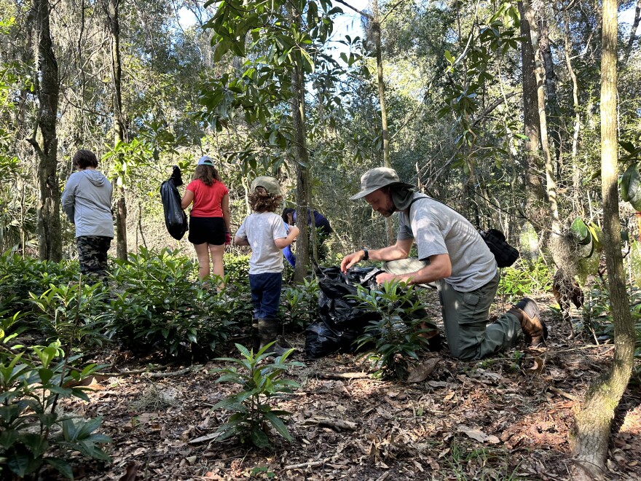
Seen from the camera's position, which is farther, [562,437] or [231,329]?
[231,329]

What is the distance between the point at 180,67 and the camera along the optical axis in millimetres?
12094

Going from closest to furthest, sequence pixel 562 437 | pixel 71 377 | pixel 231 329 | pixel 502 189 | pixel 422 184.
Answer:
1. pixel 71 377
2. pixel 562 437
3. pixel 231 329
4. pixel 422 184
5. pixel 502 189

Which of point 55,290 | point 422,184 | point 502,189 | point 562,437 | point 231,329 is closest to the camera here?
point 562,437

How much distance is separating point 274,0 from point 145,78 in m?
9.48

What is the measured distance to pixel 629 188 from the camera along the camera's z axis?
2.47m

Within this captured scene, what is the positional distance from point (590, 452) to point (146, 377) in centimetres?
297

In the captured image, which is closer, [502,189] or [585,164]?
[585,164]

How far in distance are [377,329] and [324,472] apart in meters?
1.22

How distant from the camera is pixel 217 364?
3.90m

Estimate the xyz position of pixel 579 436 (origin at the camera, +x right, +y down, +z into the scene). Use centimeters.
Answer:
(135, 102, 234)

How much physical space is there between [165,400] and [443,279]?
238cm

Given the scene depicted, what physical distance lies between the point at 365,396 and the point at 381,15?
6.72 m

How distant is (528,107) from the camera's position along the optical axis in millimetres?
7574

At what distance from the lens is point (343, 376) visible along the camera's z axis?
3.52 m

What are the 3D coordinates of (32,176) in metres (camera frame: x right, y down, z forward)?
(-8.01, -1.79, 12.47)

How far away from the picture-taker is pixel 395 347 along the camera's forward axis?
316 cm

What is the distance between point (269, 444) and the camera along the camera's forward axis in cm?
236

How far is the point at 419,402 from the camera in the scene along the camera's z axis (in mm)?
3045

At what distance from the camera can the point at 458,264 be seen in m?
3.76

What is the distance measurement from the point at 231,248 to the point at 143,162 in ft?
33.9

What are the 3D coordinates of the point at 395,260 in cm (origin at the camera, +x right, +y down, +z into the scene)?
(70, 19, 417)

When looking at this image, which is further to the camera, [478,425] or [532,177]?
[532,177]
